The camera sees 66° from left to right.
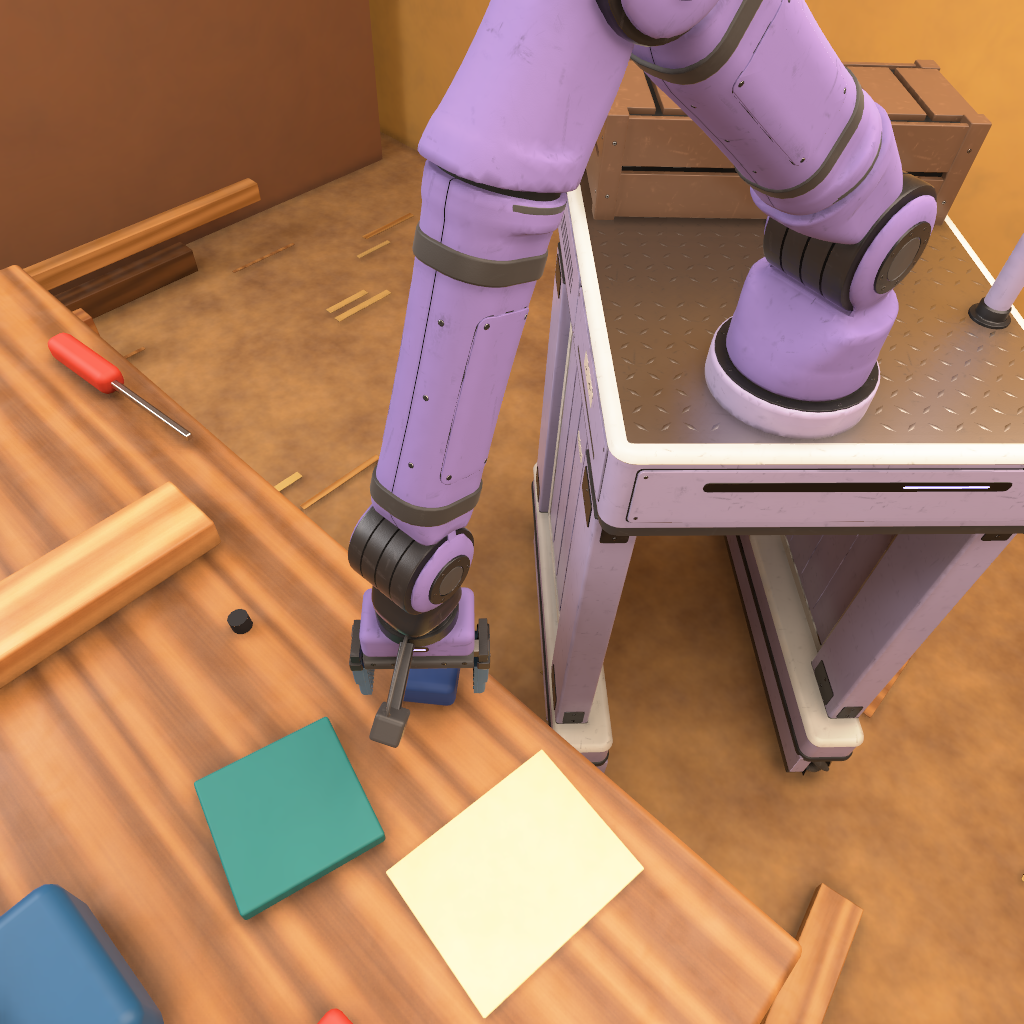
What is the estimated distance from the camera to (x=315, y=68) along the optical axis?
2724 mm

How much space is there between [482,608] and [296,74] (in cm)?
202.0

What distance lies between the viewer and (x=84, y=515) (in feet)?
3.04

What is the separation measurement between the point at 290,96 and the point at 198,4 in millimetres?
423

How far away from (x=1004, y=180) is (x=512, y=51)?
1.95 m

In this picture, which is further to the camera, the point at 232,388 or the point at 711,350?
the point at 232,388

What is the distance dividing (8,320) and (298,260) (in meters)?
1.65

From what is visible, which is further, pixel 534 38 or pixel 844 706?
pixel 844 706

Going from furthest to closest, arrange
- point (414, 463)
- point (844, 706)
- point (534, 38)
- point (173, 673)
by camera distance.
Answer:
1. point (844, 706)
2. point (173, 673)
3. point (414, 463)
4. point (534, 38)

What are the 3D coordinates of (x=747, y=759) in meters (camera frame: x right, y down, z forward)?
(0.484, 0.509, 1.626)

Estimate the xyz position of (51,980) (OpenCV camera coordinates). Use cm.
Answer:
(-32.7, 33.2, 56.1)

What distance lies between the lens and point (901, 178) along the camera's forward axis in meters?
0.69

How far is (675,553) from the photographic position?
77.08 inches

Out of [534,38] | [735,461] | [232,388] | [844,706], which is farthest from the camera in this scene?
[232,388]

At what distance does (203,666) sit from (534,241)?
57.7 cm

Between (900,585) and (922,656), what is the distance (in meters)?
0.70

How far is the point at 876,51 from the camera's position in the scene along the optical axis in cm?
189.1

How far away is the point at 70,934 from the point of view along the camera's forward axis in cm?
58.1

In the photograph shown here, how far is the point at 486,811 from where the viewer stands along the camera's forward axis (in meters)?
0.72

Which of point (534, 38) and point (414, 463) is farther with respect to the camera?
point (414, 463)

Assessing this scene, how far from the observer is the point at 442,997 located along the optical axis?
0.63m

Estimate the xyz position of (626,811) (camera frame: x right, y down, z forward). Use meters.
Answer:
(0.106, 0.277, 0.732)

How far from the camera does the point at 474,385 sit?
0.49 metres
